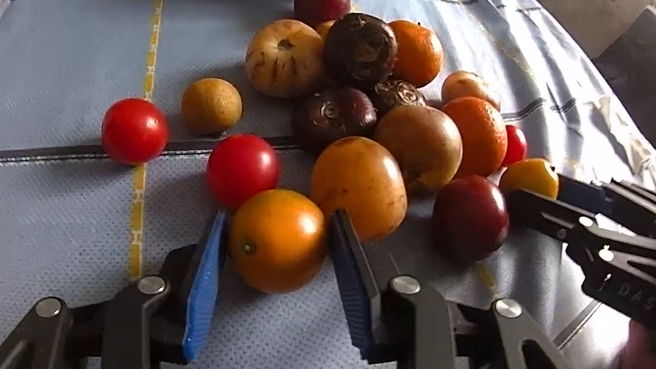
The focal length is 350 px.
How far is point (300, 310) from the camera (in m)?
0.122
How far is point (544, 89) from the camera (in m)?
0.252
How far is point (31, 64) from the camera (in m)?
0.183
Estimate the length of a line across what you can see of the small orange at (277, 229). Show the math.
Physical size ≈ 3.6 cm
Opposite edges: (277, 188), (277, 294)
Apparent size = 294 - 188 = 106 px
